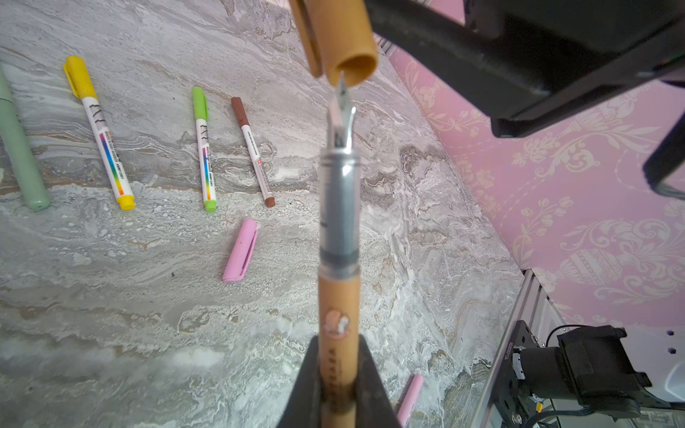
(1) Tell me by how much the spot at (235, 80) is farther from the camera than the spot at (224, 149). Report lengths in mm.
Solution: Along the optical axis, the spot at (235, 80) is offset behind the spot at (224, 149) by 54 mm.
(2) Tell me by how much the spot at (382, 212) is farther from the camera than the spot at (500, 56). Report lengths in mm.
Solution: Along the optical axis, the spot at (382, 212) is offset behind the spot at (500, 56) by 310 mm.
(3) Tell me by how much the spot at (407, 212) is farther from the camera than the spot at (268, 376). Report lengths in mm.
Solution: Along the optical axis, the spot at (407, 212) is offset behind the spot at (268, 376) by 221 mm.
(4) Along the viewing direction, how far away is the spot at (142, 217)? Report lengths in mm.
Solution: The distance between the camera and the spot at (142, 217) comes out to 198 mm.
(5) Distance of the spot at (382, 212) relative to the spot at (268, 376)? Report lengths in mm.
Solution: In the real scene, the spot at (268, 376) and the spot at (382, 212) are separated by 253 mm, point to point.
